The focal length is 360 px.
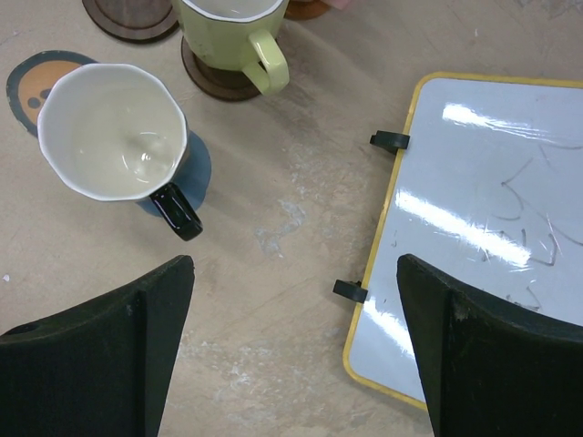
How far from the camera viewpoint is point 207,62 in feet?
0.973

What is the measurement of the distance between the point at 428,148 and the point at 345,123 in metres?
0.084

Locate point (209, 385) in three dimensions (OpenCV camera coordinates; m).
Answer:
(-0.083, 0.154, 0.337)

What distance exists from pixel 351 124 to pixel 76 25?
0.265m

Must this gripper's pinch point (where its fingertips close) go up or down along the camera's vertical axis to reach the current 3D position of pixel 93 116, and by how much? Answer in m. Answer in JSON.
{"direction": "up", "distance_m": 0.089}

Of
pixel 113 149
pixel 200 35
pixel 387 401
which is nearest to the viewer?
pixel 200 35

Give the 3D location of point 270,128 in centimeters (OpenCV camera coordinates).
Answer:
(-2.7, -9.1, 34.5)

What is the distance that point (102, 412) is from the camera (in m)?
0.081

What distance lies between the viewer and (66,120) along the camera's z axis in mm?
219

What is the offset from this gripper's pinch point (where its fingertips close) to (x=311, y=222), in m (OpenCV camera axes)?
(0.015, -0.016, 0.204)

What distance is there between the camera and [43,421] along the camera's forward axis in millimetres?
66

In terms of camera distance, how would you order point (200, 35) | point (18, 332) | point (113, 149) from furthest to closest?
point (113, 149) > point (200, 35) > point (18, 332)

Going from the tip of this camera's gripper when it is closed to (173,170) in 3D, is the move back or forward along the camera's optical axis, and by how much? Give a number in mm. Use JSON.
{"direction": "forward", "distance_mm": 70}

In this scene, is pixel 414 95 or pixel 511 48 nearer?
pixel 414 95

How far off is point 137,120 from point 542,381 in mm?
302

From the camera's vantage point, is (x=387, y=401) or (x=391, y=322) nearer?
(x=391, y=322)

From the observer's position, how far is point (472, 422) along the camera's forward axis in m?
0.087

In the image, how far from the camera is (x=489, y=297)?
0.097m

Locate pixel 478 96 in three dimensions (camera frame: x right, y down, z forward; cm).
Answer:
(16.3, -11.5, 32.0)

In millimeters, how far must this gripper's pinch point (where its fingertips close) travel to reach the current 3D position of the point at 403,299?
46

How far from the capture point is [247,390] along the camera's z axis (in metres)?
0.344

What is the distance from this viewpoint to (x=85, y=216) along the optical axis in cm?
31.6

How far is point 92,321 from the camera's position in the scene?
0.080m

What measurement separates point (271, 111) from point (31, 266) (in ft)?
0.840

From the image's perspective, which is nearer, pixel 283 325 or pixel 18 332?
pixel 18 332

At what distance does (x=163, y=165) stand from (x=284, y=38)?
169 millimetres
